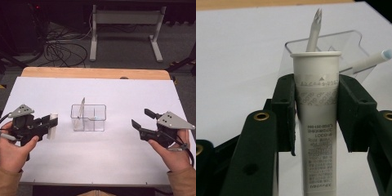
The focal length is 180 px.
Q: I need the actual distance from the white tube at pixel (318, 122) to point (335, 43), not the on-screen one.
[1] 9.4 cm
[2] 13.6 cm
[3] 19.6 cm
[4] 6.5 cm
A: [3]
Q: What distance separates the white tube at pixel (318, 122) from the camera?
[1] 8.9 cm
[2] 18.8 cm
[3] 12.9 cm
[4] 27.4 cm
A: [1]
Q: Point (309, 154) or point (197, 36), which one's closer?
[1] point (197, 36)
[2] point (309, 154)
A: [2]
